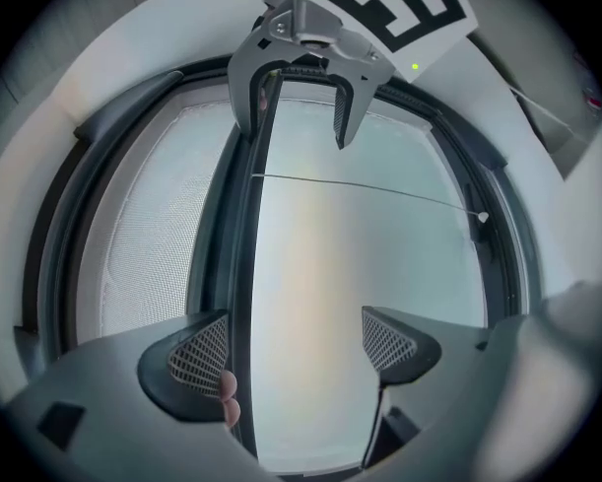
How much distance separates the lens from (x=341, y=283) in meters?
0.17

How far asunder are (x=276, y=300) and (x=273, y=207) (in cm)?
11.8

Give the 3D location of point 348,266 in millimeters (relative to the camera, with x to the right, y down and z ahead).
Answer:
(60, 32, 182)

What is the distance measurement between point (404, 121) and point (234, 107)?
496 mm

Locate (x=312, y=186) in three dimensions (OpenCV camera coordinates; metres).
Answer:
(0.018, -0.081, 0.213)

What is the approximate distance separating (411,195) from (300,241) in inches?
9.13

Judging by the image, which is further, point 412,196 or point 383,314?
point 412,196

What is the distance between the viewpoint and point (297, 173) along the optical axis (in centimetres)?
21.8

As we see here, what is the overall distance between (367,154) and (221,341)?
0.34m

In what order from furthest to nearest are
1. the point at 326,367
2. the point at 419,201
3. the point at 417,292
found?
the point at 419,201
the point at 417,292
the point at 326,367

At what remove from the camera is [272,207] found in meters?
0.20

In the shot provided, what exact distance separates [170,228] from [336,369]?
285 mm

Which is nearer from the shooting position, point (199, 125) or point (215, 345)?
point (215, 345)

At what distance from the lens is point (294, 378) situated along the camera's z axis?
13.2 centimetres

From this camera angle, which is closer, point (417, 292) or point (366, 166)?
point (417, 292)

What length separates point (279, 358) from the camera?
13.9cm

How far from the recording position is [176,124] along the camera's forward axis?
246 mm

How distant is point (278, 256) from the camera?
176 millimetres

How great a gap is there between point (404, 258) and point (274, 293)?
189mm

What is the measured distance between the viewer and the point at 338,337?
0.15m

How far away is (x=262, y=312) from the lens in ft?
0.50

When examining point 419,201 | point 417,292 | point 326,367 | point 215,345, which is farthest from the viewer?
point 419,201

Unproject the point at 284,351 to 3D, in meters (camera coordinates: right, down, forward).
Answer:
(-0.018, 0.123, 0.142)
